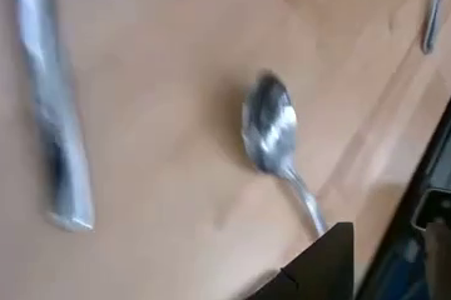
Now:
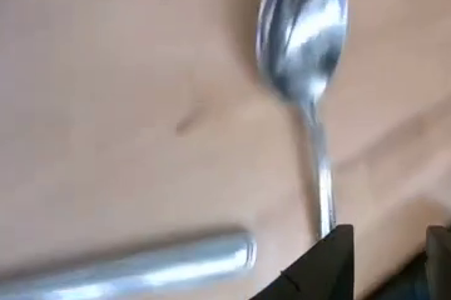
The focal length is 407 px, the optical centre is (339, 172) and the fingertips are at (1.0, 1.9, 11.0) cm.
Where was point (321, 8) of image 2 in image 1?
[281, 115]
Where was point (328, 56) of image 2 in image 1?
[291, 140]
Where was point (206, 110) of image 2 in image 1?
[228, 206]
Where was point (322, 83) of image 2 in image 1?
[291, 153]
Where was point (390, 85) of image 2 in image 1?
[331, 125]
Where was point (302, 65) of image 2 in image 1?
[278, 152]
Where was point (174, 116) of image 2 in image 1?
[208, 220]
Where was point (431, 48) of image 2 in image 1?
[347, 84]
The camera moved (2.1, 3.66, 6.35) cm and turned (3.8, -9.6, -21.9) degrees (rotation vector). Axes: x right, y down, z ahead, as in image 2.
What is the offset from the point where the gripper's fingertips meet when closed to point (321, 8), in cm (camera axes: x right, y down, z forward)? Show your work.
Match in image 1: (281, 115)
Lens distortion: small
Without the rotation = (281, 115) rotated by (-3.8, 9.6, 21.9) degrees = (368, 138)
Disparity in y = 138 - 8 = 130 px
Pixels from centre = 138 - 172 = -34 px
Depth = (focal length * move down - pixels from centre * move ahead) / disparity = (407 * 3.66 - (-34) * 6.35) / 130 = (1489.62 - (-215.9)) / 130 = 1705.52 / 130 = 13.1 cm
Right of the camera = (x - centre x) * depth / focal length = (321 - 339) * 13.1 / 407 = -0.6 cm
Down from the camera = (y - centre y) * depth / focal length = (8 - 172) * 13.1 / 407 = -5.3 cm
Offset = (right, down, depth) - fingertips = (-0.6, -5.3, 13.1) - (1.0, 1.9, 11.0) = (-1.6, -7.2, 2.1) cm
Between the fingers? no
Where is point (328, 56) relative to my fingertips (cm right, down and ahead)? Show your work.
Match in image 1: (291, 140)
Lens distortion: small
Without the rotation = (291, 140) rotated by (-3.8, 9.6, 21.9) degrees = (368, 164)
Disparity in y = 164 - 56 = 108 px
Pixels from centre = 164 - 172 = -8 px
Depth = (focal length * move down - pixels from centre * move ahead) / disparity = (407 * 3.66 - (-8) * 6.35) / 108 = (1489.62 - (-50.8)) / 108 = 1540.42 / 108 = 14.3 cm
Right of the camera = (x - centre x) * depth / focal length = (328 - 339) * 14.3 / 407 = -0.4 cm
Down from the camera = (y - centre y) * depth / focal length = (56 - 172) * 14.3 / 407 = -4.1 cm
Offset = (right, down, depth) - fingertips = (-0.4, -4.1, 14.3) - (1.0, 1.9, 11.0) = (-1.4, -6.0, 3.3) cm
Between the fingers? no
